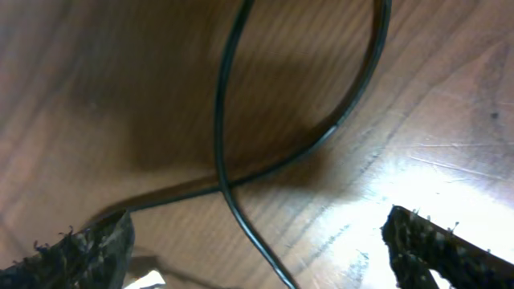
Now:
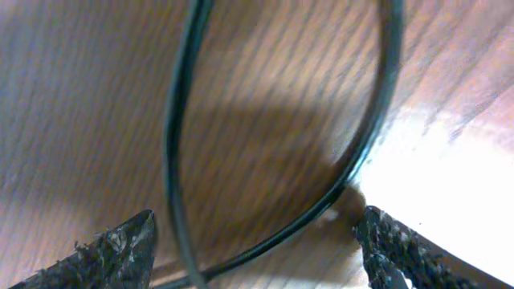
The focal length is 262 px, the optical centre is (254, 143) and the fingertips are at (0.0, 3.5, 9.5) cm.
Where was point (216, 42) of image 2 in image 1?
[255, 18]
